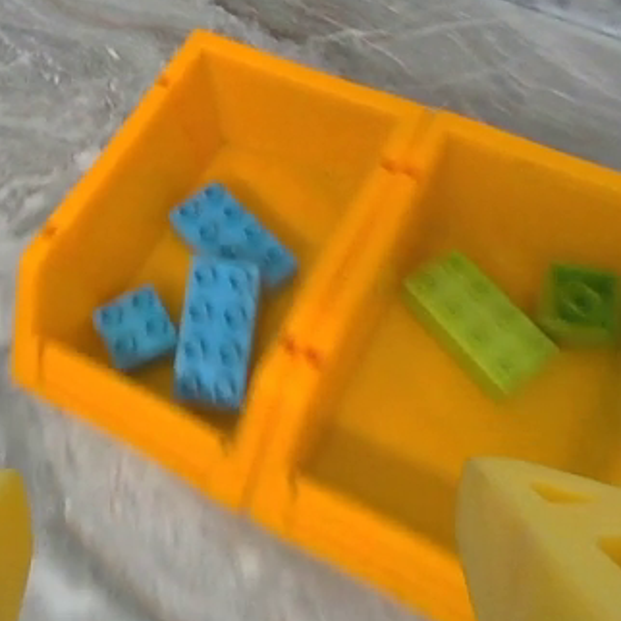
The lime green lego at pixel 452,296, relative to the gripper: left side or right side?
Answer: Confirmed: right.
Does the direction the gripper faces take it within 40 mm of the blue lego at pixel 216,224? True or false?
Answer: false
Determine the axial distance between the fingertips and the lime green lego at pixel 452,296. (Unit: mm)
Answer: About 220 mm, forward only.
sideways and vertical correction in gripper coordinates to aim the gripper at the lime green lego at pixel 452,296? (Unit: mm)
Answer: It's 97 mm to the right and 105 mm down.
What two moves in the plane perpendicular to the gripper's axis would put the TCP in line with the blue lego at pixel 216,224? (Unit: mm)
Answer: The sideways and vertical offset from the gripper's axis to the blue lego at pixel 216,224 is 8 mm to the left and 91 mm down.
